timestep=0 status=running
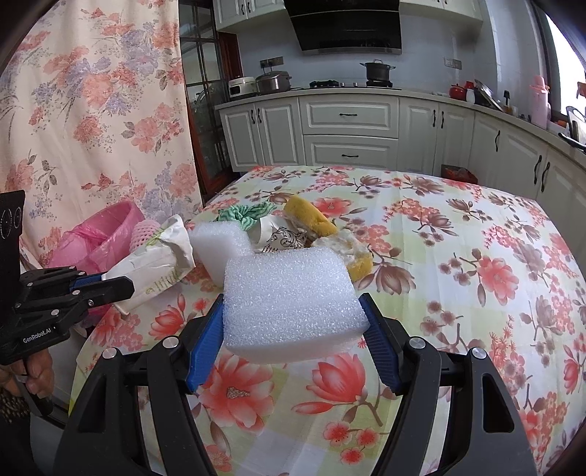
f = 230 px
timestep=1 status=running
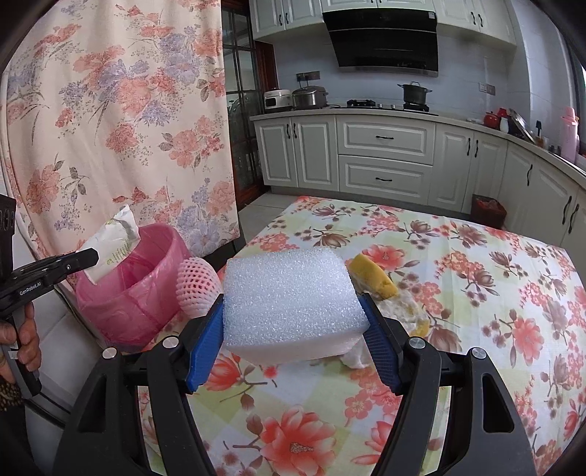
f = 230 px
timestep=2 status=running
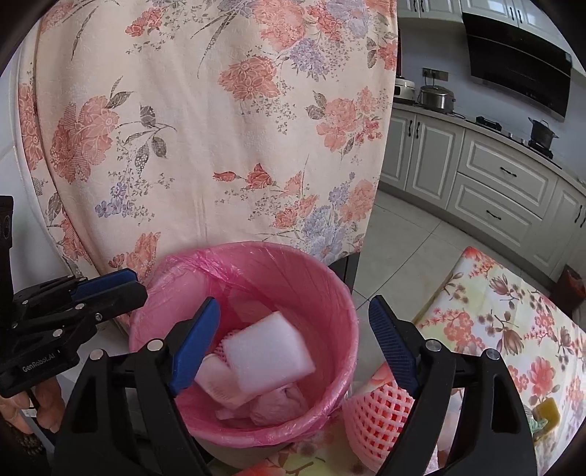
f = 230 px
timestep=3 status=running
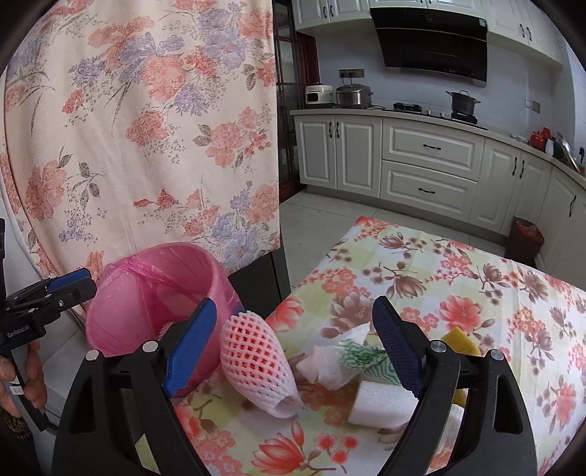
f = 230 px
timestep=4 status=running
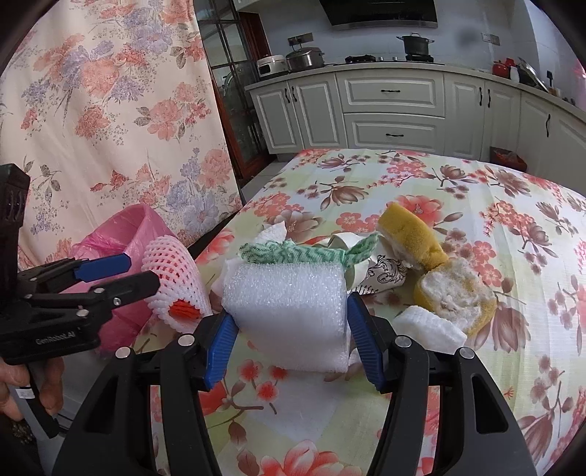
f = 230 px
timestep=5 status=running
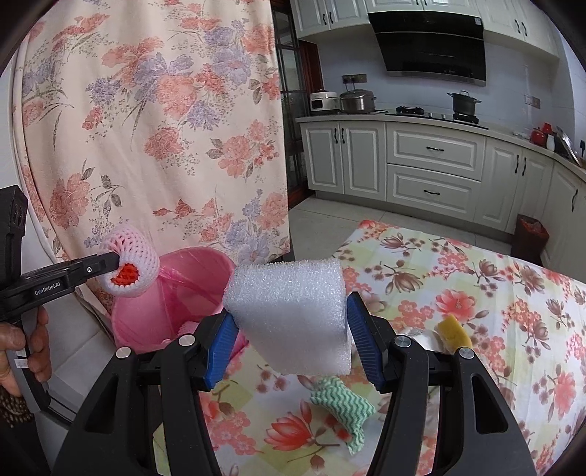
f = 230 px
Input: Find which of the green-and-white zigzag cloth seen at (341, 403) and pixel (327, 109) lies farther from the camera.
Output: pixel (327, 109)
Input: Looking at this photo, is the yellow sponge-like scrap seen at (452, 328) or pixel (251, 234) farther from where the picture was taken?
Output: pixel (251, 234)
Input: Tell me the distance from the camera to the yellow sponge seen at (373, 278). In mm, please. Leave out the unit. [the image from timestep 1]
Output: 254
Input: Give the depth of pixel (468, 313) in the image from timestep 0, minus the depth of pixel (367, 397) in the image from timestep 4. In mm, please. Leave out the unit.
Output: 58
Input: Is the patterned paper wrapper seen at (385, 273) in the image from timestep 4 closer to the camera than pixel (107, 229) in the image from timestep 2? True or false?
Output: True.
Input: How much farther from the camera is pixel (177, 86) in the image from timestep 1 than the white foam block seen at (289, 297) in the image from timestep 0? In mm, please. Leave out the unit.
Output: 356
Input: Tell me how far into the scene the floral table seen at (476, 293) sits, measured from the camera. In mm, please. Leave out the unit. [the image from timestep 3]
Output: 277
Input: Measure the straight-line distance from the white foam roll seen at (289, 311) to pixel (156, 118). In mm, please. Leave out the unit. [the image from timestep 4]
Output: 591
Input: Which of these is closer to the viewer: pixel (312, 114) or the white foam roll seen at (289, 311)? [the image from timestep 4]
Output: white foam roll seen at (289, 311)
